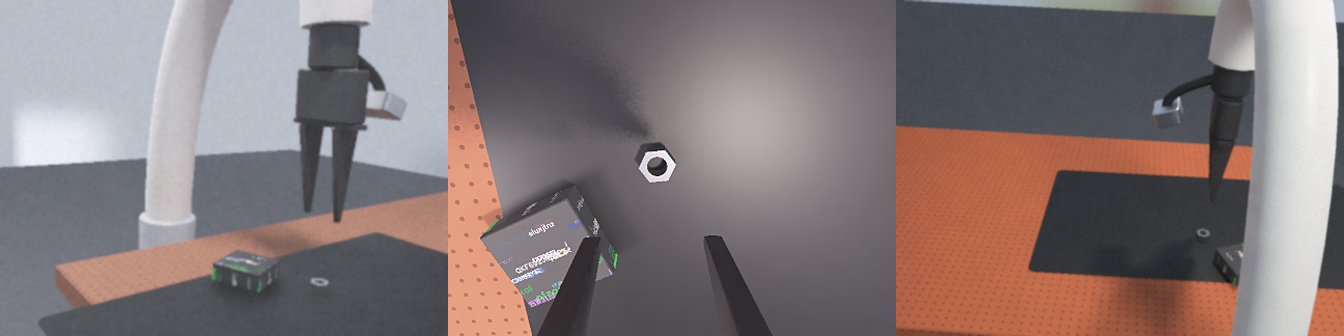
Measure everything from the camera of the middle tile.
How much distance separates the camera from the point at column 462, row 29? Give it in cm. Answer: 18.1 centimetres
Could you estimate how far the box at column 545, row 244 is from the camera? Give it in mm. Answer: 206 millimetres
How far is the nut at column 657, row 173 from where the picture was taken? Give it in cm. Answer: 21.0 centimetres
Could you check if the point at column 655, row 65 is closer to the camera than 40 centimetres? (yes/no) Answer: yes
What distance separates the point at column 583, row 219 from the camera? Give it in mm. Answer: 206 millimetres
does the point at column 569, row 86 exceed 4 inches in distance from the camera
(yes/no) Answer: yes
